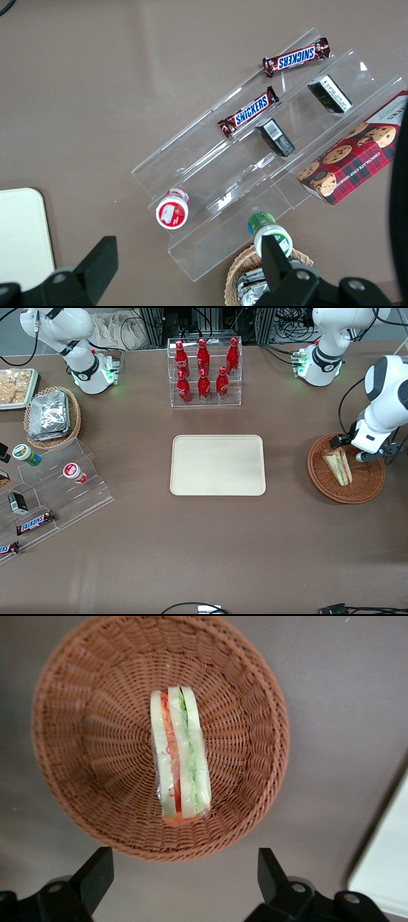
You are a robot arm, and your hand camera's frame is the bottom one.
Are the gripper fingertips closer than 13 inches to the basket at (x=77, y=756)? yep
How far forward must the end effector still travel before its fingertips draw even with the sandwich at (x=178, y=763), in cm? Depth-wise, along the approach, the sandwich at (x=178, y=763) lies in front of the fingers by 9.4 centimetres.
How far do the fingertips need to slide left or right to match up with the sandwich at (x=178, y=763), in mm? The side-to-side move that centers the gripper on the sandwich at (x=178, y=763) is 14 millimetres left.
